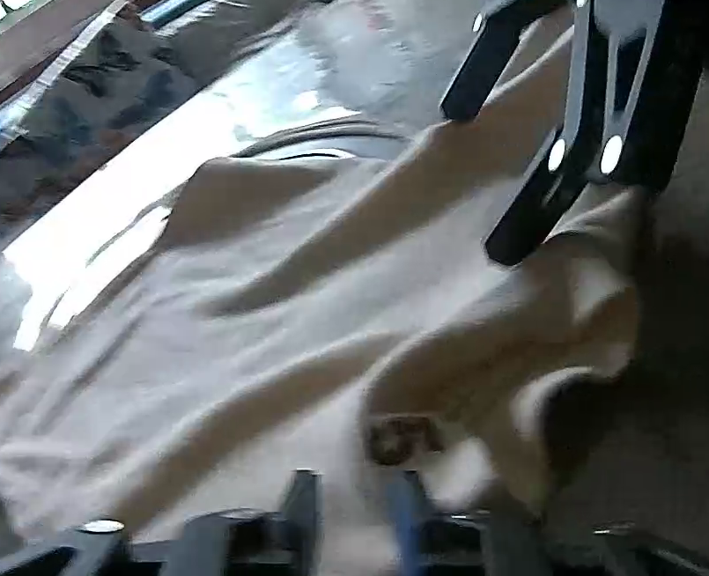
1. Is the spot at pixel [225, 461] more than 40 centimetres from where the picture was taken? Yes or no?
no
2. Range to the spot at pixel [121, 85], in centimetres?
I'd estimate 184.5 centimetres.
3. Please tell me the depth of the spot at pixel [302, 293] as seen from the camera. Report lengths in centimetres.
Close to 29.0 centimetres.
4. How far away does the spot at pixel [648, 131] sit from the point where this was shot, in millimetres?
Roughly 161 millimetres.
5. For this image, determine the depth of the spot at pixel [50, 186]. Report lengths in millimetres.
Close to 1704 millimetres.
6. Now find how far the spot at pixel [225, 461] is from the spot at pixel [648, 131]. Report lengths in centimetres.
approx 16.9 centimetres
